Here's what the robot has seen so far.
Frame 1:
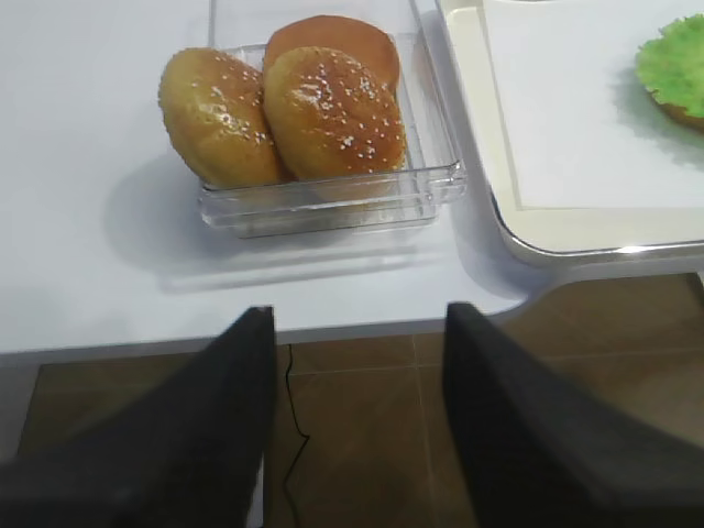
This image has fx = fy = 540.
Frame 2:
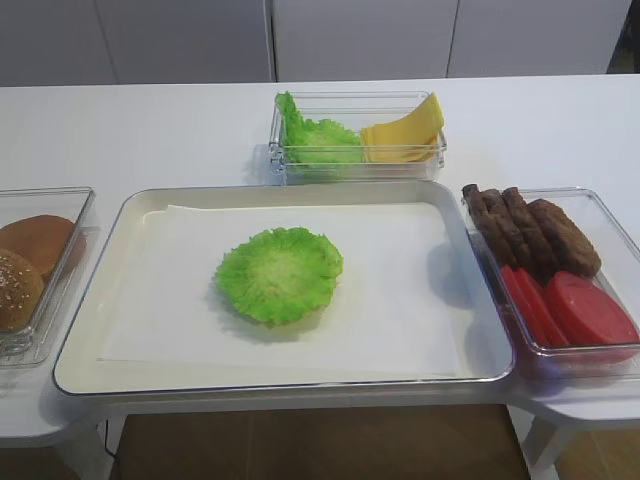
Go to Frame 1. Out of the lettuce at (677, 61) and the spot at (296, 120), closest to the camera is the spot at (296, 120).
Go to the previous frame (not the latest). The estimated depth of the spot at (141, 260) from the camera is 11.9 in.
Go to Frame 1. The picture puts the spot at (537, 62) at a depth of 14.9 in.
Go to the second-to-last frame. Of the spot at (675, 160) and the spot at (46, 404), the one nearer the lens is the spot at (675, 160).
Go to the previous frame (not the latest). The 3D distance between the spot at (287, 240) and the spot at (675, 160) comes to 9.4 in.
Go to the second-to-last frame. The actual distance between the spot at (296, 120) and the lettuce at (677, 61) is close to 10.1 in.
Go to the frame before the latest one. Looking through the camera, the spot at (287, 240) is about 12.0 in away.
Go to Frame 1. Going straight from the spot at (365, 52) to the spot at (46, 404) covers 41.9 in.
